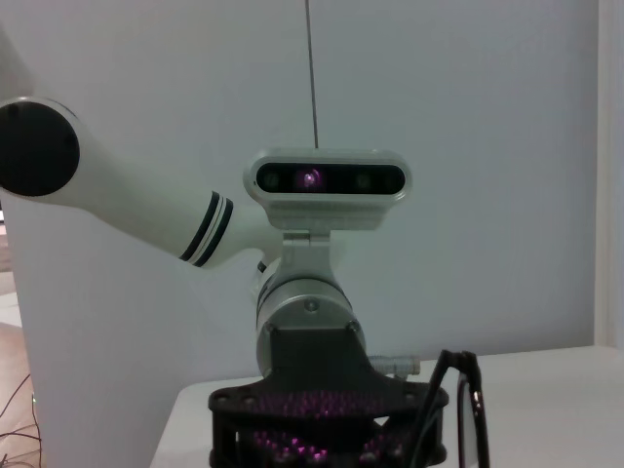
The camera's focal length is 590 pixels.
Looking through the camera, the point at <50, 357> is about 75 centimeters away.
Of the point at <77, 222> and the point at <107, 170>, the one sitting further away is the point at <77, 222>.
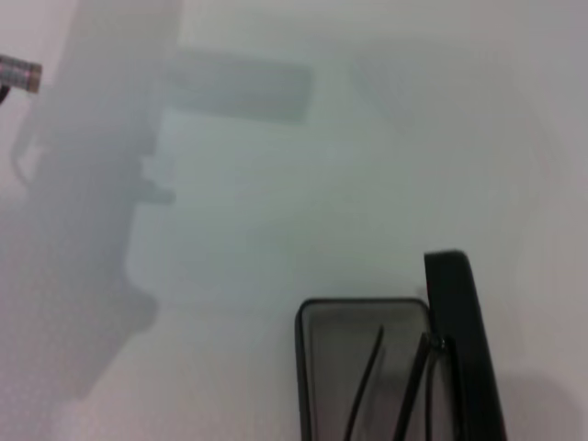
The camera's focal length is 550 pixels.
Looking through the camera, the point at <130, 140> is about 32 centimeters away.
Of the point at <264, 84> and the point at <34, 383>, the one sitting further away is the point at <264, 84>.
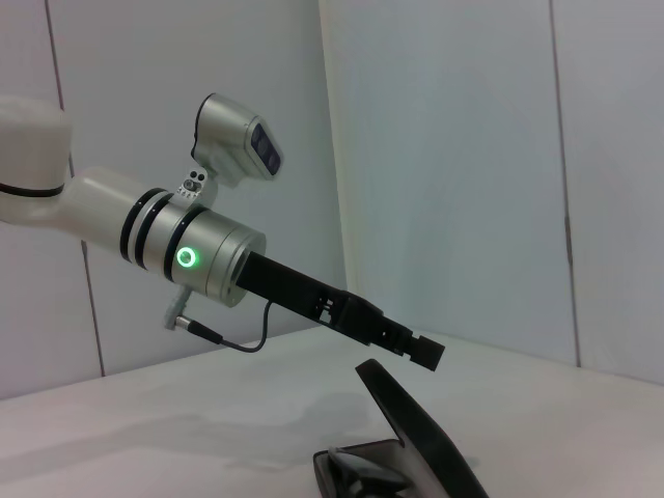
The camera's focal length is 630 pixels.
Looking through the camera, the point at <534, 39> is about 62 centimeters away.
Of the point at <383, 102> and the point at <513, 214>, the one sitting further away is the point at <383, 102>.
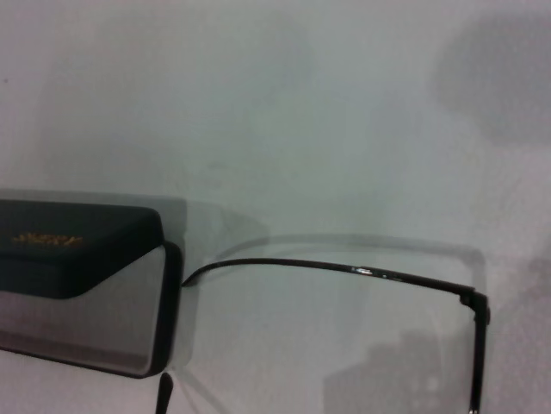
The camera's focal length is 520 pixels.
Looking through the camera, the point at <343, 48> is about 26 centimeters away.
Of the point at <366, 235> and the point at <210, 58>, the one sitting further away is the point at <210, 58>.
